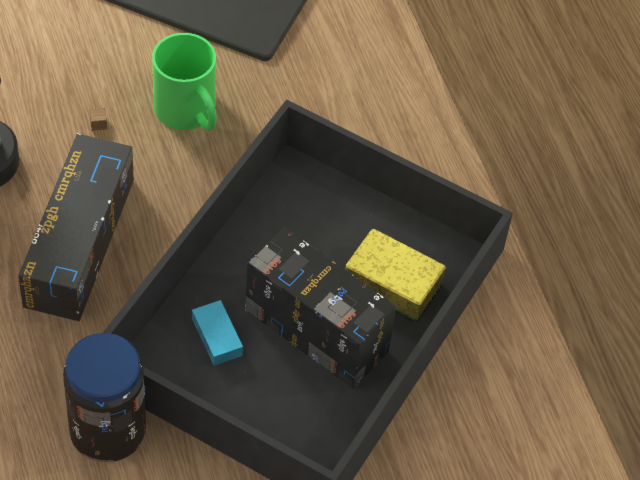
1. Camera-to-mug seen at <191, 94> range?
Somewhere near 2.19 metres.
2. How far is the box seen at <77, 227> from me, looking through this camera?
About 2.07 metres.
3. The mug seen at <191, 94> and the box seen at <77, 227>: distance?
About 0.23 metres.
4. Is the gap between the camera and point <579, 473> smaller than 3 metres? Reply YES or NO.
YES.
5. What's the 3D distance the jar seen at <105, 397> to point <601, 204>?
About 1.62 metres, straight-line.
